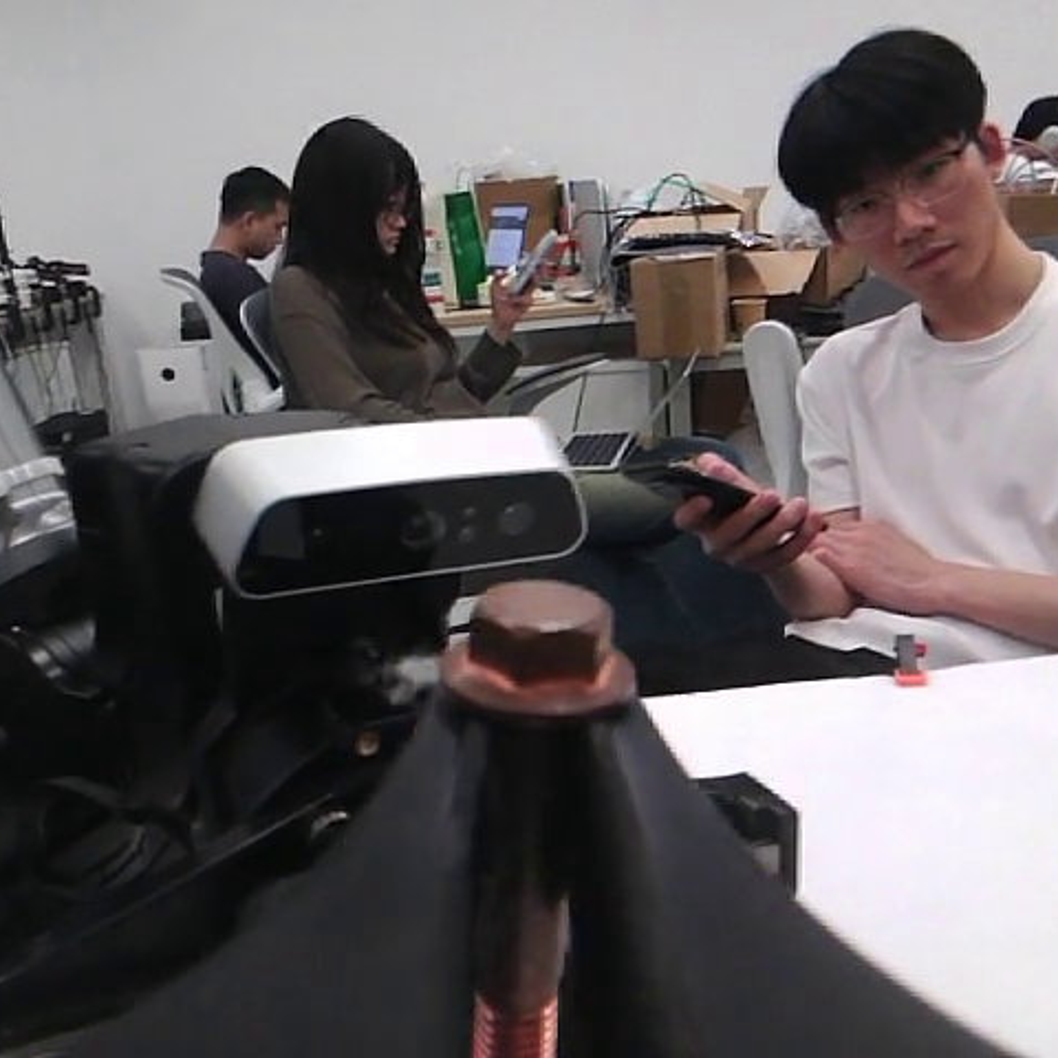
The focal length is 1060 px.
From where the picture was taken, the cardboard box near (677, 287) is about 2.0 m away.
